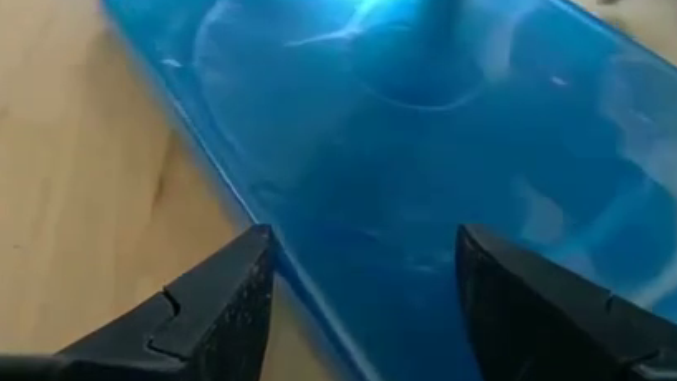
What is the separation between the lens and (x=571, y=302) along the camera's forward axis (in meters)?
0.07

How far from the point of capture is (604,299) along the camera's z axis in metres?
0.07

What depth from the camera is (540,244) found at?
0.15m

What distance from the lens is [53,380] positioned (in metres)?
0.04

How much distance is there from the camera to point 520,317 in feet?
0.27

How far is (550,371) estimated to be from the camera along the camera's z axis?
0.07 metres

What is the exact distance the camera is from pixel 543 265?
8.6cm

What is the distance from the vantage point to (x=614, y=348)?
6.2cm
